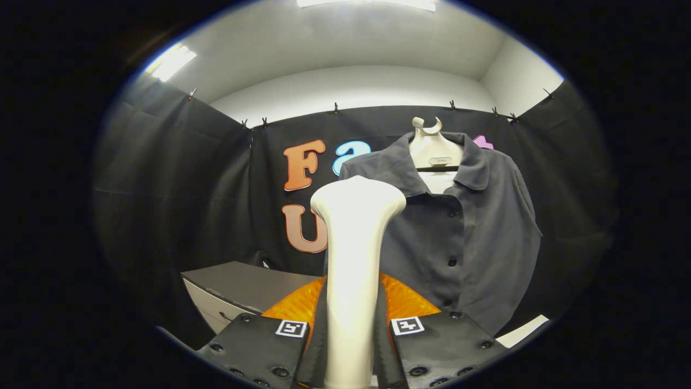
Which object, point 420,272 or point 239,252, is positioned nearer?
point 420,272

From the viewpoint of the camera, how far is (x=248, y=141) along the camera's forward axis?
4.111 feet

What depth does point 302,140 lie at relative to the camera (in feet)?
3.846

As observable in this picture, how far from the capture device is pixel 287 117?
129.3cm

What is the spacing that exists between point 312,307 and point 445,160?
366 mm

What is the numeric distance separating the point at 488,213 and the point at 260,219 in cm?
128.0

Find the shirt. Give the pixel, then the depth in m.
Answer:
(465, 232), 0.259 m

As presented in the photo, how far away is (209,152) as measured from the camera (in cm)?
84.7

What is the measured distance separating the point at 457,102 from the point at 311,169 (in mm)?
1331

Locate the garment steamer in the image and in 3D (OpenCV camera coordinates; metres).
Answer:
(356,259), at (0.007, 0.047, 0.106)

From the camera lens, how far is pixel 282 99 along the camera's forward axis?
4.565 ft

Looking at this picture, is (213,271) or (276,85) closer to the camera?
(213,271)

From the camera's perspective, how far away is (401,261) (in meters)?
0.280

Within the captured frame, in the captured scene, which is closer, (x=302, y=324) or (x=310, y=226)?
(x=302, y=324)

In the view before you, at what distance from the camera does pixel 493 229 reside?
0.247 meters

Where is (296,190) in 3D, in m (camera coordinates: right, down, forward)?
(-0.311, -0.034, 1.116)

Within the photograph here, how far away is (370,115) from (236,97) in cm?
188.5

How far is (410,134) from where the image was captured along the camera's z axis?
1.225 feet

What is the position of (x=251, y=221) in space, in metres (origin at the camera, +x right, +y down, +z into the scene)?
(-0.689, 0.216, 1.161)

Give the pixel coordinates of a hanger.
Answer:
(432, 148)
